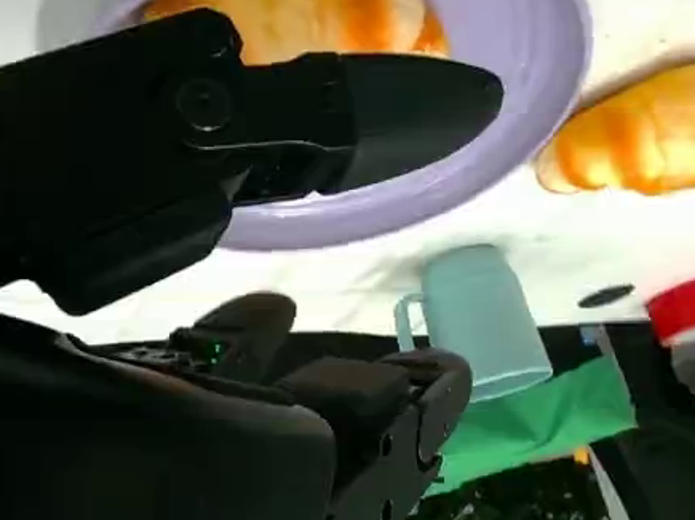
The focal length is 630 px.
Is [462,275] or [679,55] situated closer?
[679,55]

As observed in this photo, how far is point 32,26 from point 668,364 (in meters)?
1.294

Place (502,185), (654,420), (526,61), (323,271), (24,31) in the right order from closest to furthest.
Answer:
(24,31) → (526,61) → (502,185) → (323,271) → (654,420)

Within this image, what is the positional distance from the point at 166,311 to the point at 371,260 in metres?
0.149

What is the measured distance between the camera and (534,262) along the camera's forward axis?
1.633 ft

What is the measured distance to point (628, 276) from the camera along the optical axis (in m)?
0.580

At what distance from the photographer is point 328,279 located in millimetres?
451

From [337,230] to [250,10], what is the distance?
0.164m

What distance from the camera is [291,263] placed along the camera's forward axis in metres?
0.412

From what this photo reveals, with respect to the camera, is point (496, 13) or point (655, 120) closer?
point (496, 13)

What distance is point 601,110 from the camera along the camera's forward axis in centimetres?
30.0

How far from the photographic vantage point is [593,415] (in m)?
1.005

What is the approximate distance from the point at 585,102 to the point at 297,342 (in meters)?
0.632

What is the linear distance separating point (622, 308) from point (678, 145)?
1.414 feet

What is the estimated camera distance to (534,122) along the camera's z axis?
279 mm

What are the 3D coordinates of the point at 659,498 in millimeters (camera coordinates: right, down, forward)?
(581, 446, 1149)

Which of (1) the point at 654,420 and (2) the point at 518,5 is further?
(1) the point at 654,420

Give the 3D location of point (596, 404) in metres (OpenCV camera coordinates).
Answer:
(0.404, 0.235, 1.007)

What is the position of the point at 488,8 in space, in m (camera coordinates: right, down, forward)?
(0.050, -0.091, 0.226)

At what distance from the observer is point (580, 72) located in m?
0.246

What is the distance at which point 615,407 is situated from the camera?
3.351 ft

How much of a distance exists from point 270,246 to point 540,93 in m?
0.149

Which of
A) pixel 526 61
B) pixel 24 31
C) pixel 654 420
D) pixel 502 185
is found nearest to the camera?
pixel 24 31
